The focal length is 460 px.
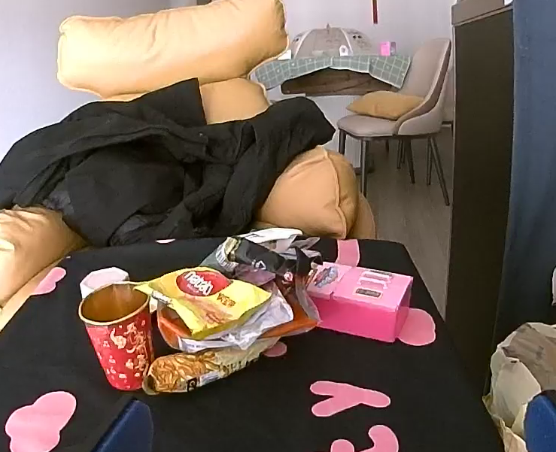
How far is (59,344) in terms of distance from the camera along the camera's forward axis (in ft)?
1.55

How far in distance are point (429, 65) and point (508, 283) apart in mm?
1960

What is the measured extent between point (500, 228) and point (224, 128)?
596 mm

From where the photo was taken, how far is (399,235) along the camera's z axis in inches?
82.78

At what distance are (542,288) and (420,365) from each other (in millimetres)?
315

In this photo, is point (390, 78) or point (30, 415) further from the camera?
point (390, 78)

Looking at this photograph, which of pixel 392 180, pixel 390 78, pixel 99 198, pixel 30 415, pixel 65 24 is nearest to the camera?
pixel 30 415

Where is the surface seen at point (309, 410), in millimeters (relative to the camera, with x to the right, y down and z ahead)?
(25, 155, 369)

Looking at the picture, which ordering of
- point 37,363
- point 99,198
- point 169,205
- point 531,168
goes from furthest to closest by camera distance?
point 169,205, point 99,198, point 531,168, point 37,363

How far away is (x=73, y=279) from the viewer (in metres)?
0.62

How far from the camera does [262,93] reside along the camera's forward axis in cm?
123.2

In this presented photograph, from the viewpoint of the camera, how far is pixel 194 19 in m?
1.16

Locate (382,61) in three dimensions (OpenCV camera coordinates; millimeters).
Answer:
(566, -944, 2460)

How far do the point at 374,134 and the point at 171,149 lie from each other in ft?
5.06

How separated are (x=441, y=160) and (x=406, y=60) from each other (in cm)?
79.6

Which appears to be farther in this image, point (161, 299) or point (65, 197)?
point (65, 197)

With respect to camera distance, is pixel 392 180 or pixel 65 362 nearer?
pixel 65 362

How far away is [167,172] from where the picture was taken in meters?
0.85

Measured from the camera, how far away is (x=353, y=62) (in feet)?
7.96

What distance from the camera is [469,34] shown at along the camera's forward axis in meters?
0.76

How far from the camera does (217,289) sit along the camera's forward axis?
40.4cm

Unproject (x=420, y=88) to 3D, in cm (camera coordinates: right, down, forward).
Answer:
(73.4, -74.6, 230.3)

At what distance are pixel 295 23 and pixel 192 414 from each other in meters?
4.53
